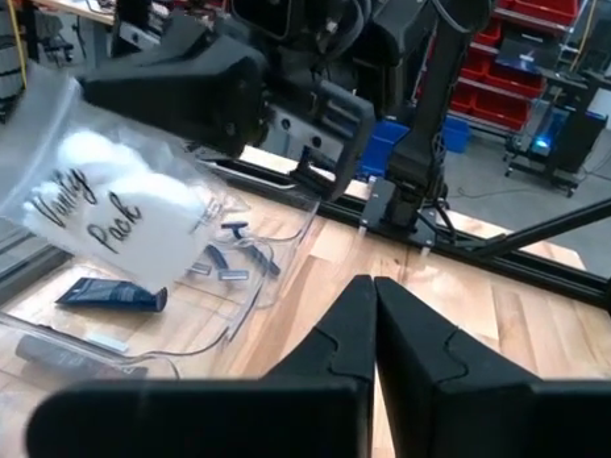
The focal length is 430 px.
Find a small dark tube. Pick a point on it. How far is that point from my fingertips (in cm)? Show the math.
Where the fingertips would meet: pixel (374, 299), depth ≈ 11.0 cm
Small dark tube: pixel (112, 296), depth ≈ 43.4 cm
Forward = object depth - fingertip depth = 43.4 - 11.0 = 32.4 cm
Right of the fingertips ≈ -23.8 cm
Down from the fingertips ≈ 5.5 cm
Total distance = sqrt(forward^2 + right^2 + down^2) = sqrt(32.4^2 + (-23.8)^2 + 5.5^2) = 40.6 cm
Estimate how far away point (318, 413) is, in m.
0.034
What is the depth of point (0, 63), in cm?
233.6
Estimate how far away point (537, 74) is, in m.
3.792
